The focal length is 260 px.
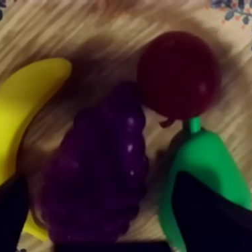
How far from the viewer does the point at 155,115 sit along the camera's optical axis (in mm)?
183

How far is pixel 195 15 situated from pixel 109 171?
0.114 metres

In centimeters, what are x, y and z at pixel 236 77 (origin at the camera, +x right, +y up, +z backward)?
(7.9, 3.4, -16.9)

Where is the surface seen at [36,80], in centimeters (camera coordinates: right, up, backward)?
(-5.4, 2.8, -15.0)

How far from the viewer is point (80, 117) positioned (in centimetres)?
15.7

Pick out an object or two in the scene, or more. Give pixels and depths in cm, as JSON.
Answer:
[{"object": "yellow banana", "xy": [6, 128], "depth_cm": 15.3}, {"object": "small red fruit", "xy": [178, 74], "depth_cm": 13.0}, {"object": "green pear", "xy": [205, 168], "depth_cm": 14.6}, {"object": "round wooden board", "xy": [91, 40], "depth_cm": 16.8}]

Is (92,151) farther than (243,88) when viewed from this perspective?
No

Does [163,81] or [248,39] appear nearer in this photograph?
[163,81]

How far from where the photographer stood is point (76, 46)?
169 mm

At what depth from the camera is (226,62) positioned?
0.166 metres

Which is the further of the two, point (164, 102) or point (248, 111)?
point (248, 111)

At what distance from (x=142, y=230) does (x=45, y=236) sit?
0.087 meters

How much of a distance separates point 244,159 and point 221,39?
0.306 ft

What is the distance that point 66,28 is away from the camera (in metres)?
0.163

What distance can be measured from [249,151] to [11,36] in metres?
0.197

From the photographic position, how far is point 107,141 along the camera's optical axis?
0.147 metres

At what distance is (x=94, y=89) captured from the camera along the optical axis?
0.590ft

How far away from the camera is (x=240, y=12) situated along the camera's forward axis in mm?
150
